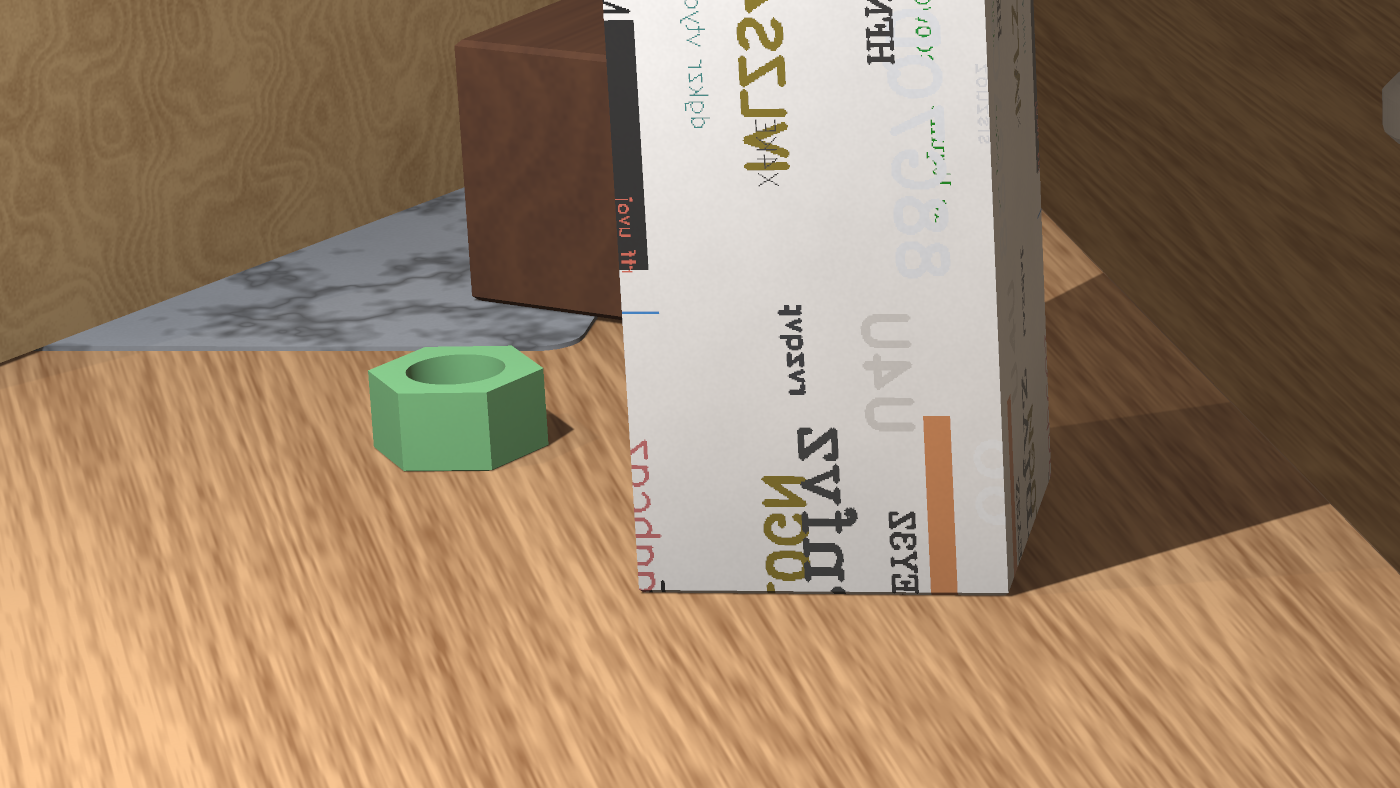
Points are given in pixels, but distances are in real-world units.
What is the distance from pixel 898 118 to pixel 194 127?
286 millimetres

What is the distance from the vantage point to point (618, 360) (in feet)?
3.905

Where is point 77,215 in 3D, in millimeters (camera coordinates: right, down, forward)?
(-139, -40, 1223)

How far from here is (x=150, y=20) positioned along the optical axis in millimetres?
1233

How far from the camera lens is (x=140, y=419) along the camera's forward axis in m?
1.169

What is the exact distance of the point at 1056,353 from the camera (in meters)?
1.178

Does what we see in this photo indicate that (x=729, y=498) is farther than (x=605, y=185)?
No

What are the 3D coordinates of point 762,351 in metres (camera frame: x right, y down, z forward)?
(0.012, -0.008, 1.026)

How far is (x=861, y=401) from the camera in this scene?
1.026m

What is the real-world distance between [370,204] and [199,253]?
60 millimetres

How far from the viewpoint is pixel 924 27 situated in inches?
39.41

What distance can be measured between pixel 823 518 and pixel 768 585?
18 millimetres

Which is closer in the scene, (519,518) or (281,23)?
(519,518)

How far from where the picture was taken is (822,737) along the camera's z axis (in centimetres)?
96.8

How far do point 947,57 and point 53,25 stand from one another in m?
0.280

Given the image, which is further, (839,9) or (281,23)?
(281,23)

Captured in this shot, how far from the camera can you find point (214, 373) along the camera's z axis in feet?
3.929
